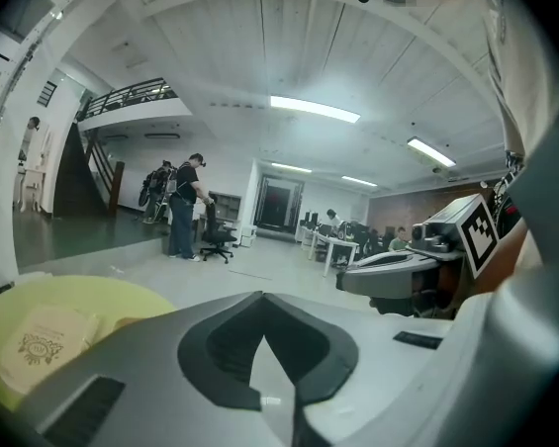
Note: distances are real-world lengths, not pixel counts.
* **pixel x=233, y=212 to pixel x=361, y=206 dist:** 426 cm
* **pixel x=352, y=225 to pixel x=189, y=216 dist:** 306 cm
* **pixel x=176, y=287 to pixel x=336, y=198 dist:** 485 cm
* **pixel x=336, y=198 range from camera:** 481 cm
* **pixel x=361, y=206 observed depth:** 493 cm
